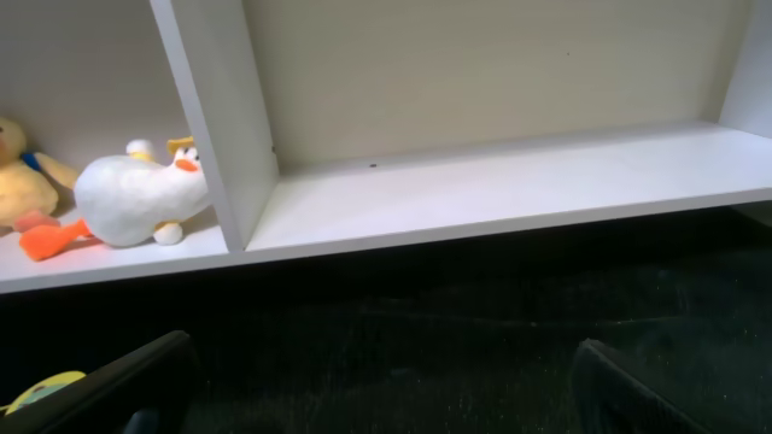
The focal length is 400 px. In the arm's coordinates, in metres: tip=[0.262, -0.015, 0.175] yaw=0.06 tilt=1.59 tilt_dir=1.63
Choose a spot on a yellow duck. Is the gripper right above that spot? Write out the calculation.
Yellow duck: at (28, 193)
Spot straight below the gripper: below the picture
Gap right in the picture ≈ -0.358 m
Gap up in the picture ≈ 0.267 m
Picture right, in the arm's axes = (cos(yaw), sin(yaw)) = (cos(0.06), sin(0.06)) = (0.998, 0.060)
Picture up, in the arm's axes = (-sin(yaw), cos(yaw)) = (-0.060, 0.998)
Move = gap right × picture right + gap up × picture up = -0.358 × (0.998, 0.060) + 0.267 × (-0.060, 0.998) = (-0.373, 0.245) m
Target = tip + move = (0.262, -0.015) + (-0.373, 0.245) = (-0.111, 0.230) m
Length of the move = √((-0.373)² + 0.245²) = 0.446 m
Lined up (within 0.02 m)? 0.446 ≥ 0.02, so no
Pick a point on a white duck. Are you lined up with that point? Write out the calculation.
White duck: at (138, 197)
Spot straight below the gripper: below the picture
Gap right in the picture ≈ -0.207 m
Gap up in the picture ≈ 0.210 m
Picture right, in the arm's axes = (cos(yaw), sin(yaw)) = (cos(0.06), sin(0.06)) = (0.998, 0.060)
Picture up, in the arm's axes = (-sin(yaw), cos(yaw)) = (-0.060, 0.998)
Move = gap right × picture right + gap up × picture up = -0.207 × (0.998, 0.060) + 0.210 × (-0.060, 0.998) = (-0.219, 0.197) m
Target = tip + move = (0.262, -0.015) + (-0.219, 0.197) = (0.043, 0.182) m
Length of the move = √((-0.219)² + 0.197²) = 0.295 m
Lined up (within 0.02 m)? 0.295 ≥ 0.02, so no
